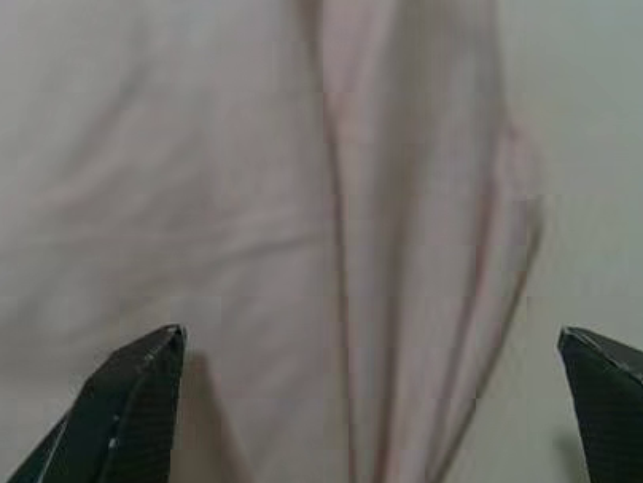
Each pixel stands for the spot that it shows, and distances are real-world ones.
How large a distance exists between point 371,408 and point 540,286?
55 mm

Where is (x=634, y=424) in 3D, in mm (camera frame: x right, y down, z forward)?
(43, 25, 88)

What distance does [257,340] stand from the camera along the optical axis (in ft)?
0.42

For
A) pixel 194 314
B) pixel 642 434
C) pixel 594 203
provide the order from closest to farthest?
pixel 642 434 → pixel 194 314 → pixel 594 203

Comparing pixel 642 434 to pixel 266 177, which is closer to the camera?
pixel 642 434

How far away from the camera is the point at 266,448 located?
0.402ft

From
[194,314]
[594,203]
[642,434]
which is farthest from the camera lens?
[594,203]

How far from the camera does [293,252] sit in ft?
0.43

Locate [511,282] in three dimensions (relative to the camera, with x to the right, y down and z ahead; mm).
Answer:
(46, 10, 158)

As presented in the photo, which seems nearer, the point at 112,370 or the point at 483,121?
the point at 112,370

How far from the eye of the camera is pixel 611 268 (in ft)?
0.52

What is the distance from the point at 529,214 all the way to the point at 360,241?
0.184ft

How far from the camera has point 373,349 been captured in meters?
0.14

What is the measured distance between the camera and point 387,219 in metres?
0.14

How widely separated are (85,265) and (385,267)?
6.0cm

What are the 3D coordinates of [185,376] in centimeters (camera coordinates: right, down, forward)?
(-2.6, 2.6, 12.4)

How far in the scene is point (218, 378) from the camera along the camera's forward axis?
125 mm

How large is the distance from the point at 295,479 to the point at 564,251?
0.09m

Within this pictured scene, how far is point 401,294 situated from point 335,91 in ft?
0.16

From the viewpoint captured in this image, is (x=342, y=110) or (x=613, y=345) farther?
(x=342, y=110)

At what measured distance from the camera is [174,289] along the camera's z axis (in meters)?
0.13

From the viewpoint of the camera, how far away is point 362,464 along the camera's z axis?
13.1 cm
